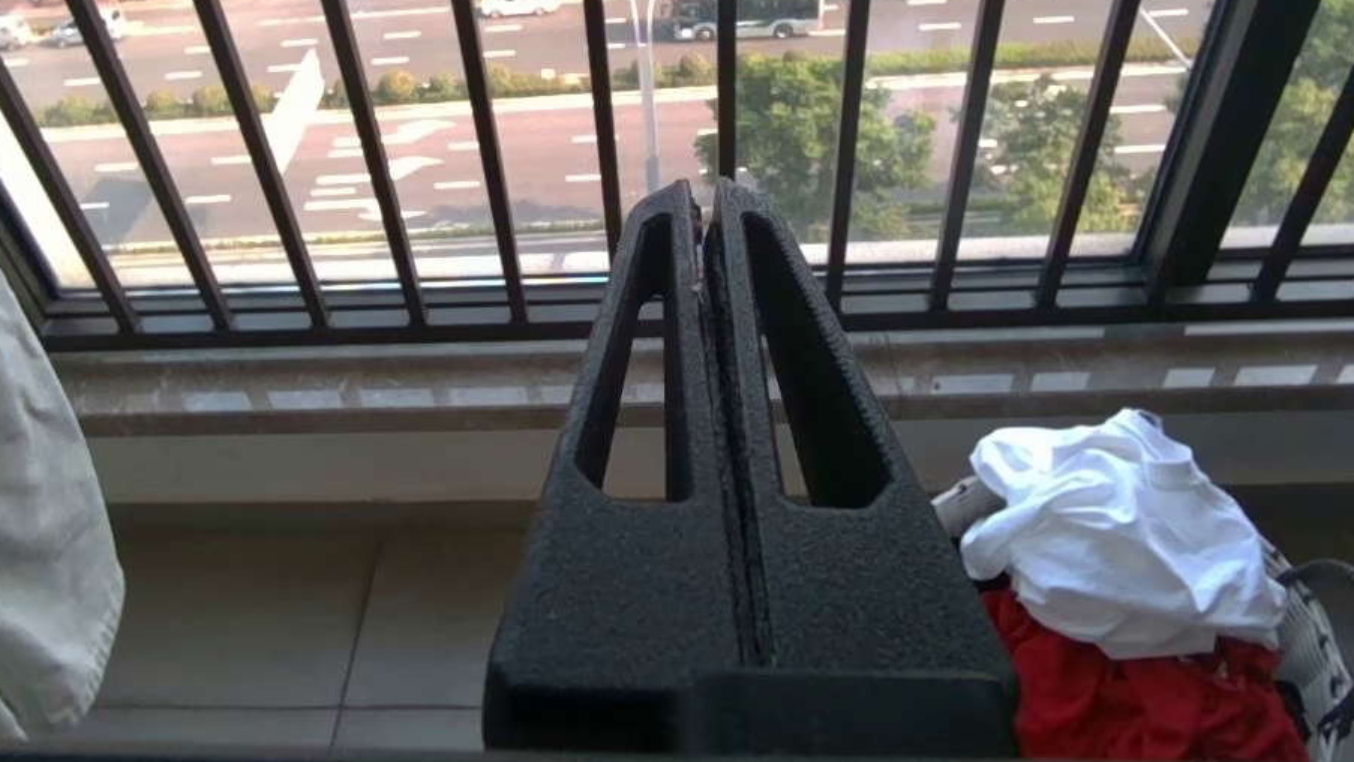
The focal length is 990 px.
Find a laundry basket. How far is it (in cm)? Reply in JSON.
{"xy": [1336, 693], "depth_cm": 78.7}
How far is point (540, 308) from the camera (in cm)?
119.6
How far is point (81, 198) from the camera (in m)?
1.154
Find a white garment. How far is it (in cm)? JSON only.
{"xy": [1123, 543], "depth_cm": 80.8}
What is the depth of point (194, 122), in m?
1.062
